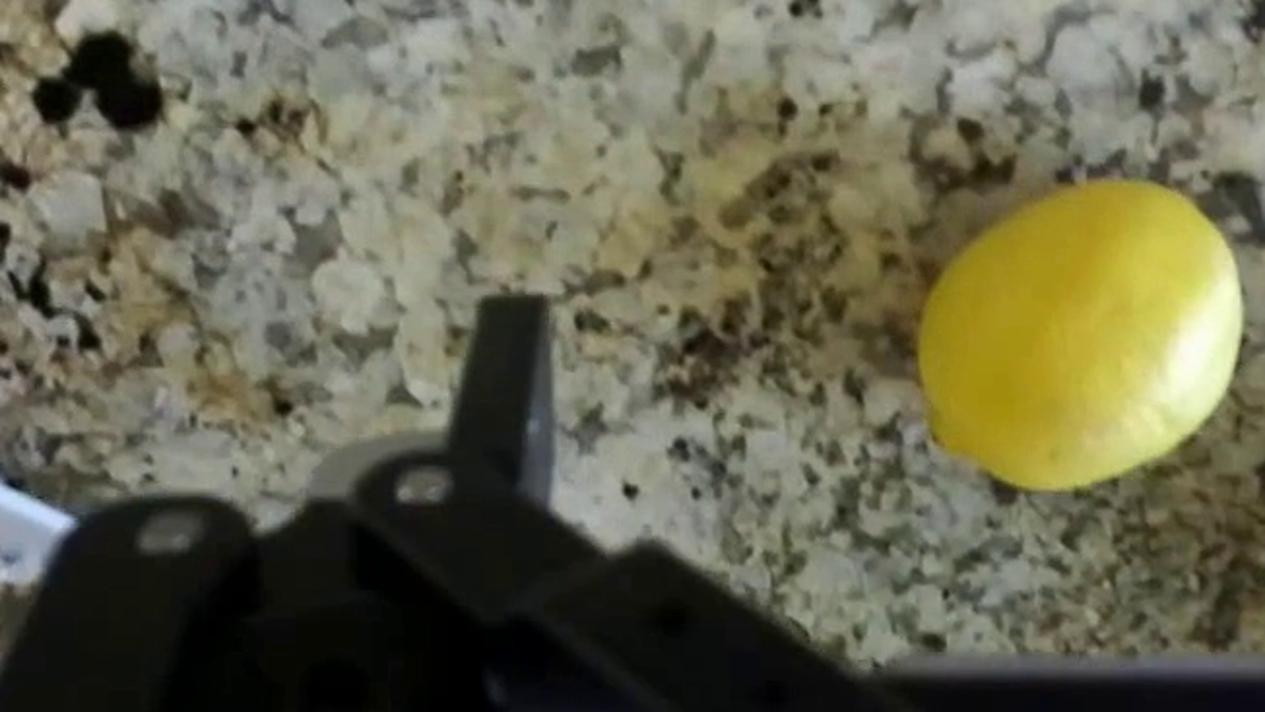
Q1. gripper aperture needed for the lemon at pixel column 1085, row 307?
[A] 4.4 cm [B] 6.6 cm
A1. B

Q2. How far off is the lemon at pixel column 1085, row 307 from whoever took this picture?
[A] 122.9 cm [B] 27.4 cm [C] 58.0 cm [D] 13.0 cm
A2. B

